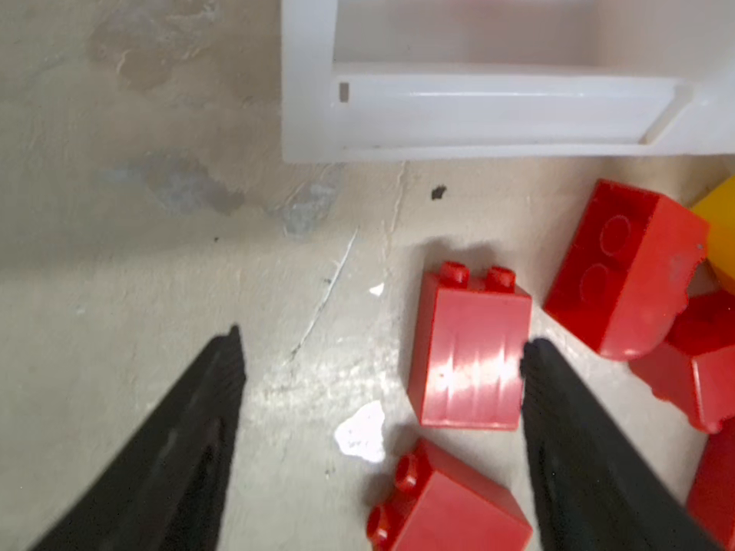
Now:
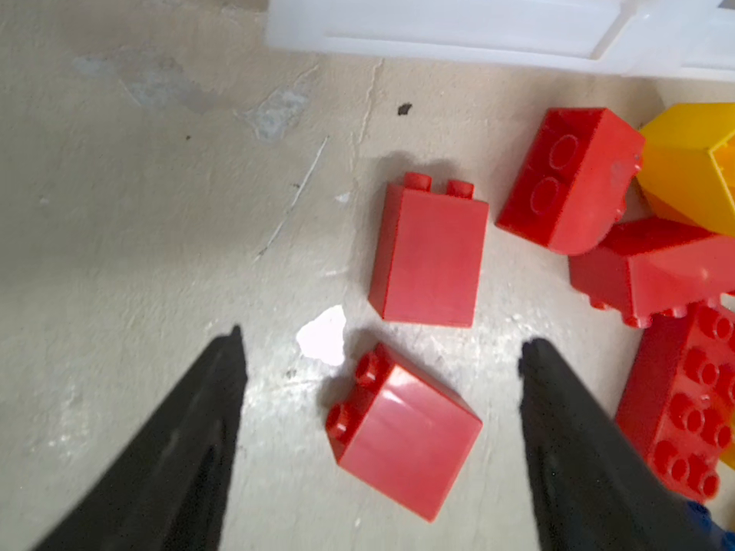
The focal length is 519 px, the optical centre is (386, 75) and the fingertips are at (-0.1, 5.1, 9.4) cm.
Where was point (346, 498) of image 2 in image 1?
out of view
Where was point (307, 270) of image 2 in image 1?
[342, 366]
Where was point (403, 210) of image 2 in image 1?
[439, 309]
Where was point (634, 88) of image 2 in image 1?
[697, 161]
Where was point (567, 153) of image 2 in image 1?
[620, 238]
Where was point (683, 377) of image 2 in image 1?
out of view
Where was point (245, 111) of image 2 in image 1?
[272, 208]
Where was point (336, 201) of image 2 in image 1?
[370, 294]
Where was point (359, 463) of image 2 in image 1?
out of view
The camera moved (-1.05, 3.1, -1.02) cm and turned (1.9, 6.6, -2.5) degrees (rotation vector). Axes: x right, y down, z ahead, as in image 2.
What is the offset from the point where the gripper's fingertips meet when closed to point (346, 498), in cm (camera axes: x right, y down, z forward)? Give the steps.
In image 1: out of view, so can't triangulate
Depth ≈ 16.8 cm
Right of the camera ≈ -1.3 cm
Down from the camera ≈ 12.8 cm
From the fingertips = (right, down, depth) − fingertips = (-1.3, 12.8, 16.8) − (-0.1, 5.1, 9.4) = (-1.2, 7.7, 7.4) cm
Between the fingers? no
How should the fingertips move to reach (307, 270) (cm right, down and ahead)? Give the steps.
In image 1: (342, 366)
Lens distortion: small
With the camera's turn undone = (342, 366) rotated by (-1.9, -6.6, 2.5) degrees = (266, 391)
Shift in y = 391 − 270 = 121 px
Pixels from centre = 391 − 75 = 316 px
Depth = (focal length × move down − pixels from centre × move ahead) / shift = (519 × 3.1 − 316 × (-1.02)) / 121 = (1608.9 − (-322.32)) / 121 = 1931.22 / 121 = 16.0 cm
Right of the camera ≈ -2.4 cm
Down from the camera ≈ 5.6 cm
From the fingertips = (right, down, depth) − fingertips = (-2.4, 5.6, 16.0) − (-0.1, 5.1, 9.4) = (-2.3, 0.5, 6.6) cm
Between the fingers? no
